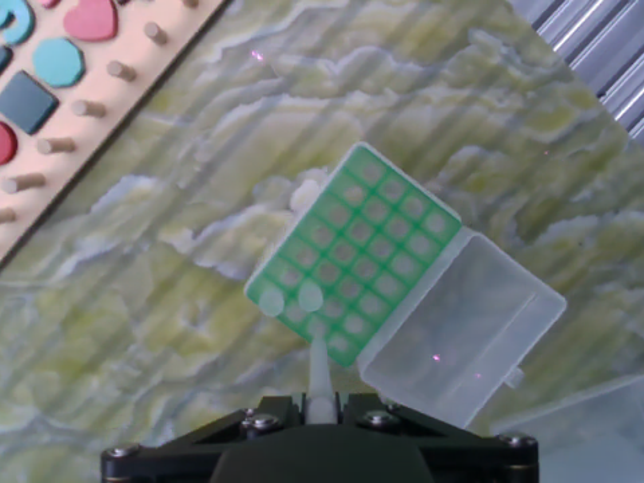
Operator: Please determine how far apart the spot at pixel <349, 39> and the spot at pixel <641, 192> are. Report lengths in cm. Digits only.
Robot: 28.4
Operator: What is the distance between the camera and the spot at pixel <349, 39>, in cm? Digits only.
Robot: 49.0
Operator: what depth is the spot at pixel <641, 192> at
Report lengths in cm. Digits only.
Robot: 52.3
